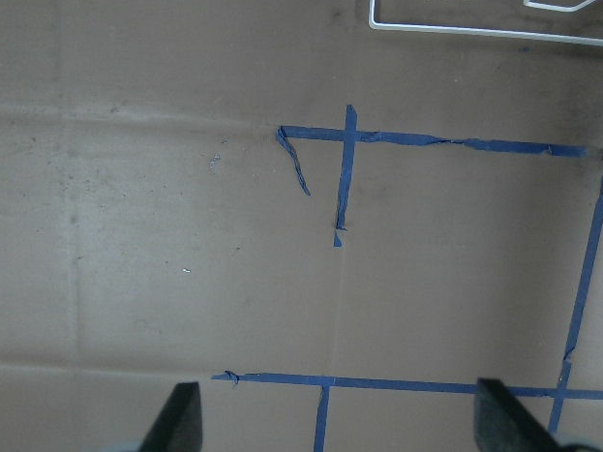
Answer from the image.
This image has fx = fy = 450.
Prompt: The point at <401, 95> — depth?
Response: About 39.5 cm

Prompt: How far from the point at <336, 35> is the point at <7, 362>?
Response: About 44.2 cm

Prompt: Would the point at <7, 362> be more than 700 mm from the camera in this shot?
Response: Nope

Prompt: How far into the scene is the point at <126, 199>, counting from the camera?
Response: About 41.1 cm

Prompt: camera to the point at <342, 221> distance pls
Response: About 41.8 cm

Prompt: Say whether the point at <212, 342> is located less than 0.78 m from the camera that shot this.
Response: Yep

